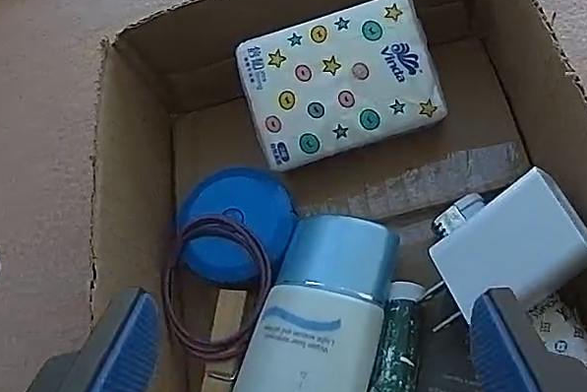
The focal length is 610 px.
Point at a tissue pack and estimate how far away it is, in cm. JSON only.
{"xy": [344, 79], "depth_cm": 23.6}
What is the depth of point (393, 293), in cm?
21.0
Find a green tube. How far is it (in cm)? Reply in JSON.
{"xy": [393, 369], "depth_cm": 19.5}
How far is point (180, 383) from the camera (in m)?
0.221
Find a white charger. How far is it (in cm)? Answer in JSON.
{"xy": [516, 251], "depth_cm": 18.2}
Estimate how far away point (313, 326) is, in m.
0.199
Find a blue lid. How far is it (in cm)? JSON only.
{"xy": [236, 222], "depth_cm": 23.5}
